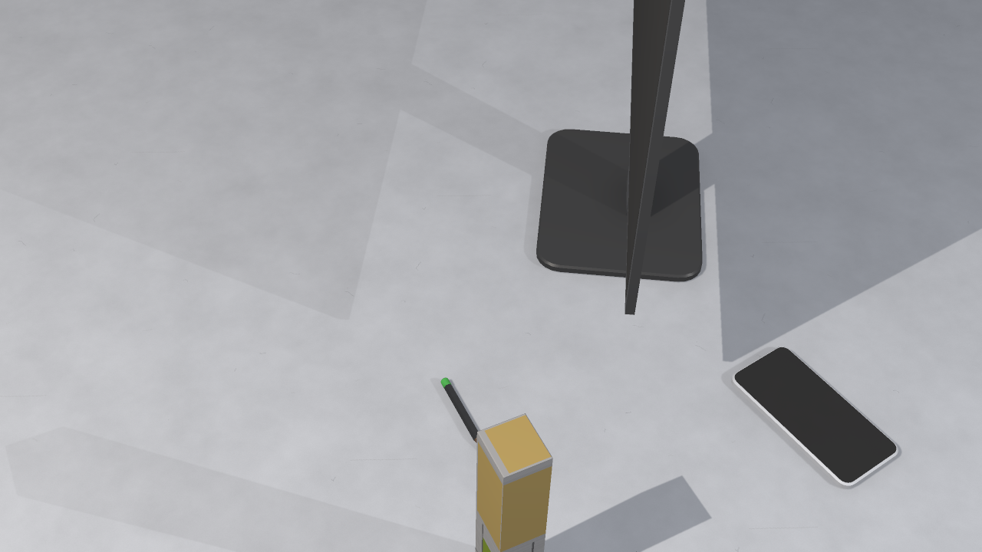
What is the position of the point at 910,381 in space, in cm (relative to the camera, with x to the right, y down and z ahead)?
(39.5, 9.9, 110.0)

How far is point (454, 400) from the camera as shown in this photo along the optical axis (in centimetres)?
106.7

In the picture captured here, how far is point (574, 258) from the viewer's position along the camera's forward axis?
1.189m

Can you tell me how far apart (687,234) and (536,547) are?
0.453m

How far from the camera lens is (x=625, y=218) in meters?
1.231

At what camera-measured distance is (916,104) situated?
4.552ft

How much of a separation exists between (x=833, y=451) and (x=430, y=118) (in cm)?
59.7

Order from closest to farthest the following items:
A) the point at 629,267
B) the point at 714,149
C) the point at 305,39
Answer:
the point at 629,267, the point at 714,149, the point at 305,39

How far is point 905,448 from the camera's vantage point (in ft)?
3.435

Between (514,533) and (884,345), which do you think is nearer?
(514,533)

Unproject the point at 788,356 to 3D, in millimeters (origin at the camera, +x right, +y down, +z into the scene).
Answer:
(282, 76, 1108)

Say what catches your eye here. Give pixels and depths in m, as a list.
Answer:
- phone (815,417): 1.059 m

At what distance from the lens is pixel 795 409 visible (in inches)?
41.94

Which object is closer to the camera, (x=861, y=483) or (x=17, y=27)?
(x=861, y=483)

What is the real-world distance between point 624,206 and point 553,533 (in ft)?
1.315

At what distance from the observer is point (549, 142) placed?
4.307ft

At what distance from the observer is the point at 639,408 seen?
3.521 feet

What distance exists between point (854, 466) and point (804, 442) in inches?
1.83
